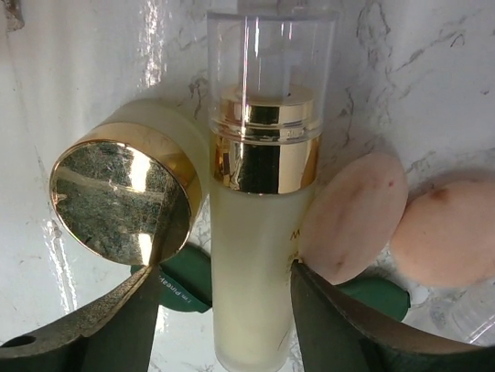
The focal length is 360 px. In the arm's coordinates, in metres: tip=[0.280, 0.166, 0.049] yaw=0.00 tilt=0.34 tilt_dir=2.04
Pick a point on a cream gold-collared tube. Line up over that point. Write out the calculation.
Cream gold-collared tube: at (268, 57)
Where the gripper would land: (225, 268)
Offset right in the image ~ 0.014 m
Offset up in the image ~ 0.081 m
Image right, in the arm's axes = (cos(yaw), sin(yaw)) = (cos(0.00), sin(0.00)) = (1.000, 0.000)
Image up, in the arm's axes = (-sin(yaw), cos(yaw)) = (0.000, 1.000)
Move = offset right * image right + offset up * image up = 0.014 * (1.000, 0.000) + 0.081 * (0.000, 1.000) = (0.014, 0.081) m
Goal = tip + move = (0.280, 0.166) + (0.014, 0.081) = (0.294, 0.247) m
Distance to move = sqrt(0.014**2 + 0.081**2) = 0.082 m
Lined up before the move (within 0.02 m)? 0.082 >= 0.02, so no
